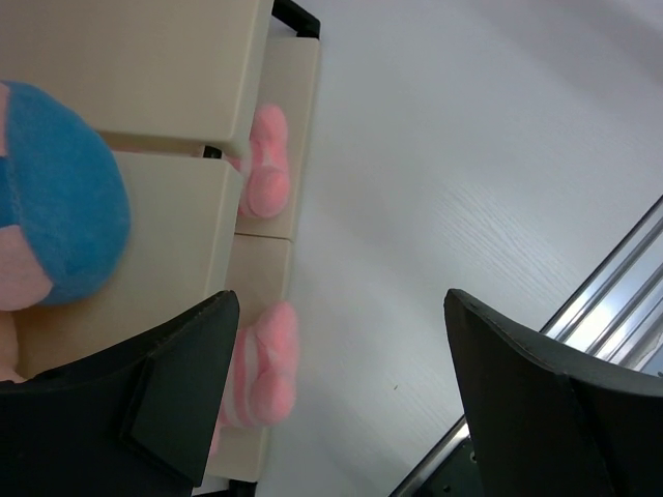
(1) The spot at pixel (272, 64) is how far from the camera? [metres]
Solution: 0.44
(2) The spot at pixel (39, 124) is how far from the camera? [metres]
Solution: 0.15
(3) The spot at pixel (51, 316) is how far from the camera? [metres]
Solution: 0.20
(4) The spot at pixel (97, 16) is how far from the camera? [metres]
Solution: 0.23
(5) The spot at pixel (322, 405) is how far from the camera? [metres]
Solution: 0.40
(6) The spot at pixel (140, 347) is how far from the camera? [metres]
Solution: 0.09
